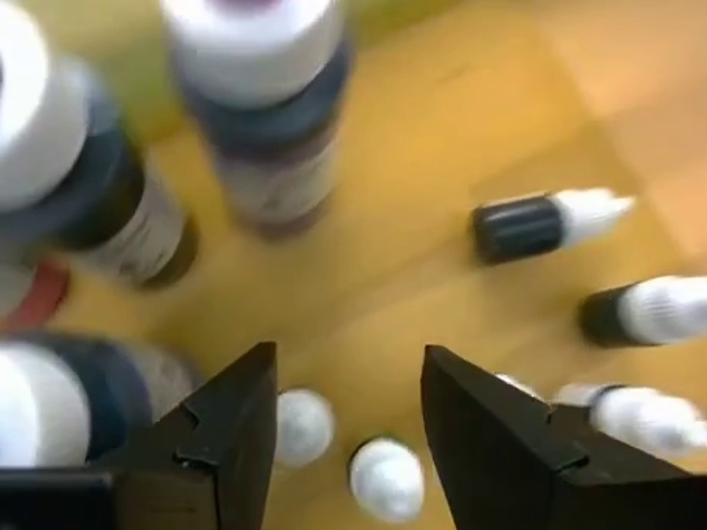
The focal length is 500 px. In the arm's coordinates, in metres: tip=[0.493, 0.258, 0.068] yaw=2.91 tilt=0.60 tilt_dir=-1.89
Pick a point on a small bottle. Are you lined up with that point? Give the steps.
Small bottle: at (672, 309)
Where the gripper would land if lowered vertically: (335, 383)
Offset right in the image ≈ 0.080 m
Offset up in the image ≈ 0.016 m
Image right, in the arm's axes = (cos(yaw), sin(yaw)) = (cos(2.91), sin(2.91)) = (-0.973, 0.230)
Image up, in the arm's axes = (-sin(yaw), cos(yaw)) = (-0.230, -0.973)
Move = offset right × image right + offset up × image up = 0.080 × (-0.973, 0.230) + 0.016 × (-0.230, -0.973) = (-0.082, 0.003) m
Goal = tip + move = (0.493, 0.258) + (-0.082, 0.003) = (0.411, 0.261) m
Length of the move = √((-0.082)² + 0.003²) = 0.082 m
Lined up (within 0.02 m)? 0.082 ≥ 0.02, so no
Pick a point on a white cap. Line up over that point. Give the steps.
White cap: at (386, 467)
Where the gripper would land if lowered vertically: (335, 383)
Offset right in the image ≈ 0.008 m
Offset up in the image ≈ -0.022 m
Image right, in the arm's axes = (cos(yaw), sin(yaw)) = (cos(2.91), sin(2.91)) = (-0.973, 0.230)
Image up, in the arm's axes = (-sin(yaw), cos(yaw)) = (-0.230, -0.973)
Move = offset right × image right + offset up × image up = 0.008 × (-0.973, 0.230) + (-0.022) × (-0.230, -0.973) = (-0.003, 0.023) m
Goal = tip + move = (0.493, 0.258) + (-0.003, 0.023) = (0.490, 0.281) m
Length of the move = √((-0.003)² + 0.023²) = 0.023 m
Lined up before the move (within 0.02 m)? 0.023 ≥ 0.02, so no
